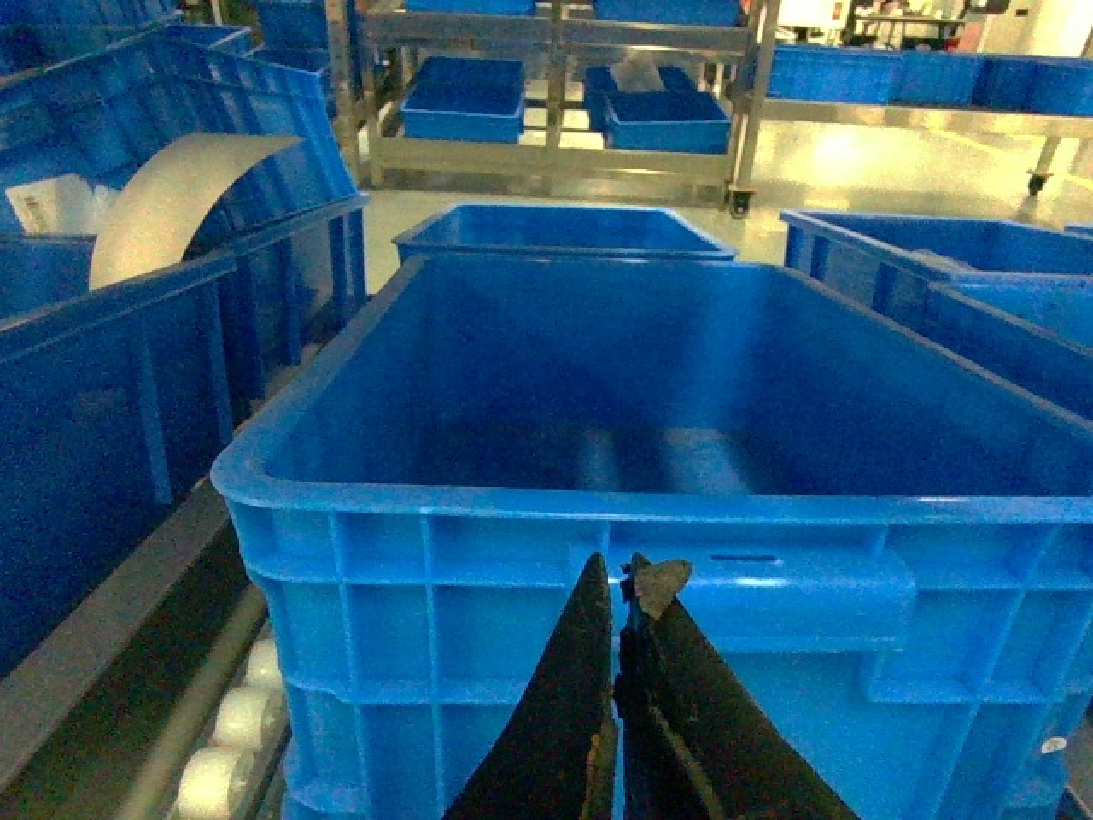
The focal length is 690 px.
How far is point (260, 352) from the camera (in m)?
0.642
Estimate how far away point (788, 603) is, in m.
0.201
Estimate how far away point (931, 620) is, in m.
0.225
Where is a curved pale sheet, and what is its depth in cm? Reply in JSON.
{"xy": [168, 197], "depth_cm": 51.9}
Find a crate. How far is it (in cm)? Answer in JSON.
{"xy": [723, 417], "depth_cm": 64.0}
